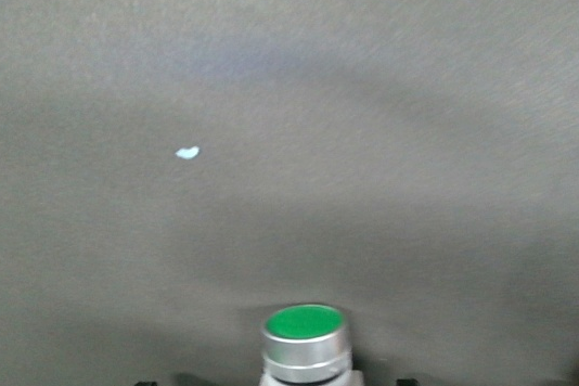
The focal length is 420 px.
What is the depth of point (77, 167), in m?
0.136
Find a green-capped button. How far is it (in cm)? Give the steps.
Location: (305, 365)
Edge pixels: (263, 346), (350, 342)
Size in pixels = sqrt((350 - 263)^2 + (346 - 342)^2) = 87 px
Real size ≈ 2.7 cm
Distance from the camera = focal length * real size / size in pixels = 420 * 2.7 / 87 = 13.0 cm
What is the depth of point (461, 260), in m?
0.139
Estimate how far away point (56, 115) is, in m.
0.131
